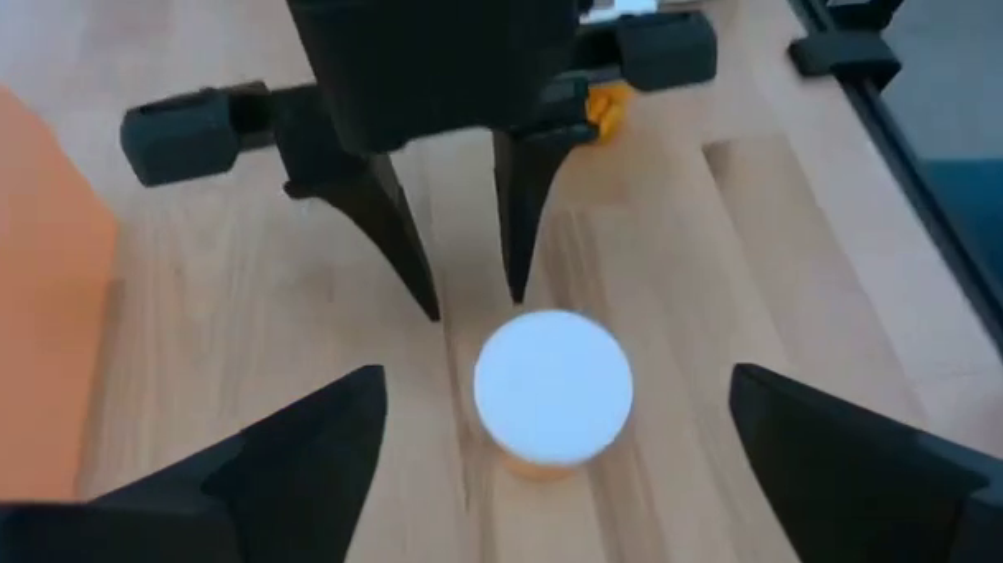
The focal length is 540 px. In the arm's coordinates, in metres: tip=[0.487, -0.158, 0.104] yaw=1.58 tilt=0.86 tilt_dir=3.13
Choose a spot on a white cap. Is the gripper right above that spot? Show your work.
White cap: pixel (550, 377)
Where the gripper would land: (549, 435)
Error right in the image ≈ 0.001 m
Error up in the image ≈ 0.015 m
Image right, in the arm's axes = (cos(yaw), sin(yaw)) = (cos(1.58), sin(1.58)) = (-0.009, 1.000)
Image up, in the arm's axes = (-sin(yaw), cos(yaw)) = (-1.000, -0.009)
Move = error right × image right + error up × image up = 0.001 × (-0.009, 1.000) + 0.015 × (-1.000, -0.009) = (-0.015, 0.001) m
Target = tip + move = (0.487, -0.158) + (-0.015, 0.001) = (0.472, -0.157) m
Length of the move = √((-0.015)² + 0.001²) = 0.015 m
Lined up (within 0.02 m)? 0.015 < 0.02, so yes
